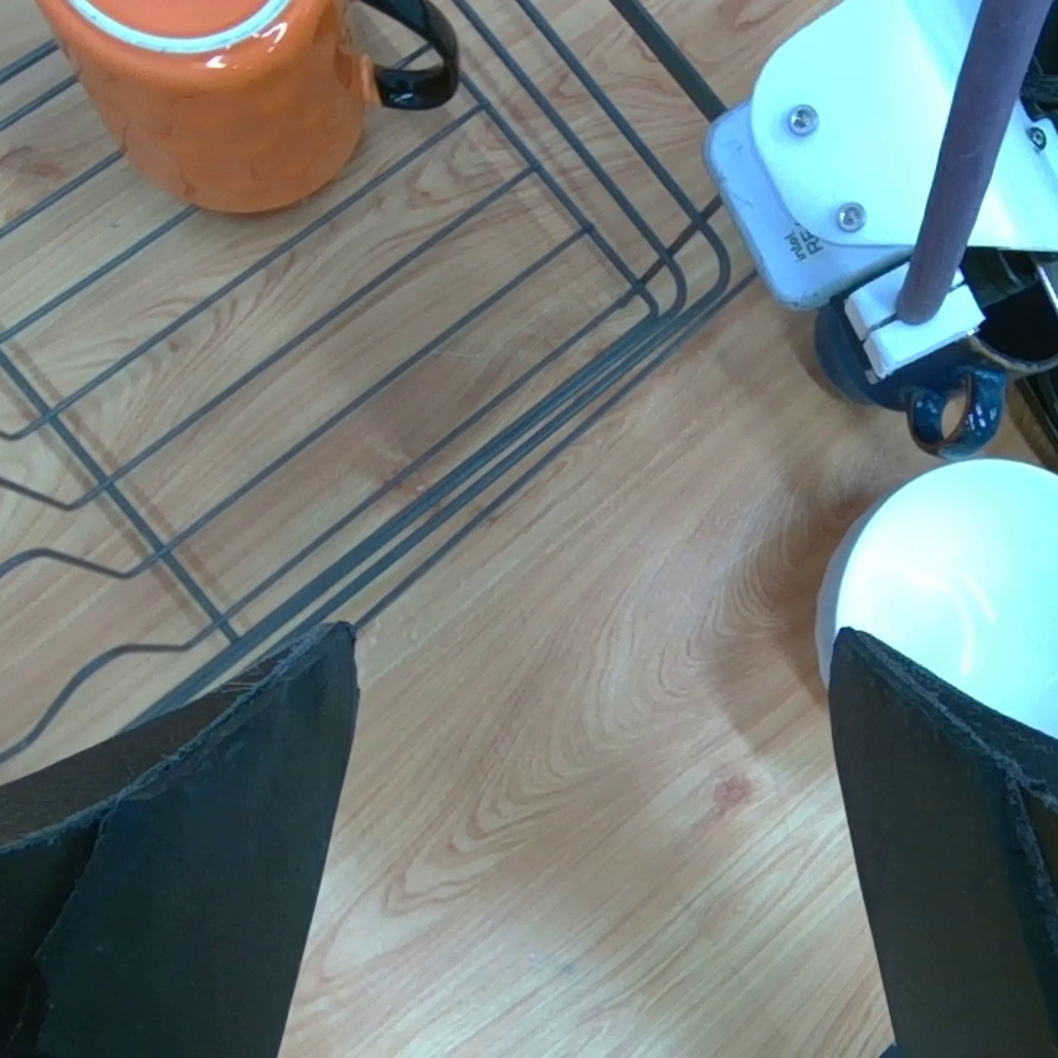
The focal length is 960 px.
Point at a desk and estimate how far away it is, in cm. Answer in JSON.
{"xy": [573, 573], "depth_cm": 36.6}
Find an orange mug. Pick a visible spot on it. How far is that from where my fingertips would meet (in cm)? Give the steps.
Where the fingertips would meet: at (593, 660), depth: about 14.9 cm
Orange mug: at (225, 88), depth: about 26.3 cm
Forward = object depth - fingertip depth = 26.3 - 14.9 = 11.4 cm
Right of the fingertips: about -10.3 cm
Down from the fingertips: about -14.4 cm
Total distance = sqrt(forward^2 + right^2 + down^2) = sqrt(11.4^2 + (-10.3)^2 + (-14.4)^2) = 21.1 cm
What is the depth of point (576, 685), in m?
0.362
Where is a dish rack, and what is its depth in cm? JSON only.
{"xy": [663, 265], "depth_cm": 38.1}
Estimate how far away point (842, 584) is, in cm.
31.5
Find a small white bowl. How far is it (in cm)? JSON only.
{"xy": [995, 606], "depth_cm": 37.9}
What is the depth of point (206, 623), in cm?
34.3
